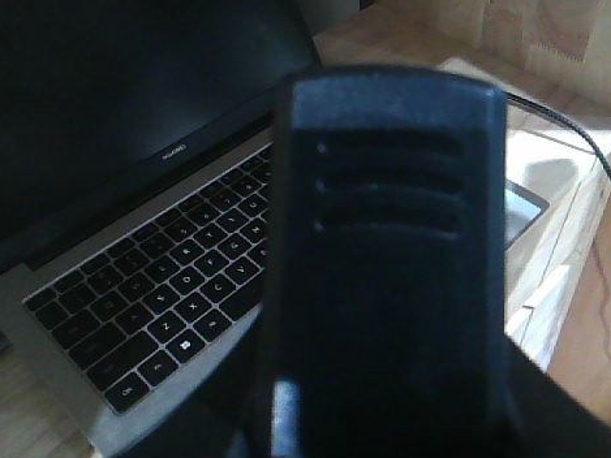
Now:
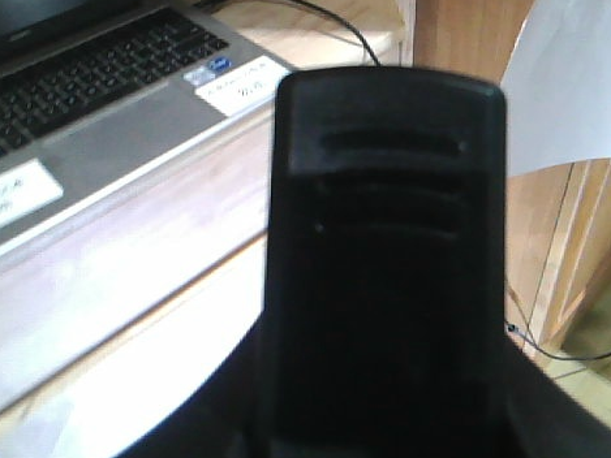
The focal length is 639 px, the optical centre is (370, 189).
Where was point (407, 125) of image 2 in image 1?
moved
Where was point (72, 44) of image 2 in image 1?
[236, 159]
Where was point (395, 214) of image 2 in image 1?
moved
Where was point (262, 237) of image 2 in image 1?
hidden
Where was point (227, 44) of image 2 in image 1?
hidden
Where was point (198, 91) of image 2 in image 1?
hidden
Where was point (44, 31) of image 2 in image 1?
[201, 142]
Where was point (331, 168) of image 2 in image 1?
moved
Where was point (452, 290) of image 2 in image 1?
moved
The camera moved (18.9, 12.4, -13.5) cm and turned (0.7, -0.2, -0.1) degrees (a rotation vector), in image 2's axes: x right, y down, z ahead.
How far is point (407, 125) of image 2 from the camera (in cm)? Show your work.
In image 1: it moved, so can't triangulate
Depth by eye ≈ 8.3 cm
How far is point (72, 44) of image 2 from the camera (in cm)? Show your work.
In image 1: (236, 159)
Lens distortion: small
Corrected for the turn = (236, 159) rotated by (-0.7, 0.2, 0.1) degrees = (238, 167)
Disparity in x = 238 - 72 = 166 px
Pixels from centre = 238 - 370 = -132 px
Depth = (focal length * move right - pixels from centre * move ahead) / disparity = (639 * 18.9 - (-132) * (-13.5)) / 166 = (12077.1 - 1782) / 166 = 10295.1 / 166 = 62.0 cm
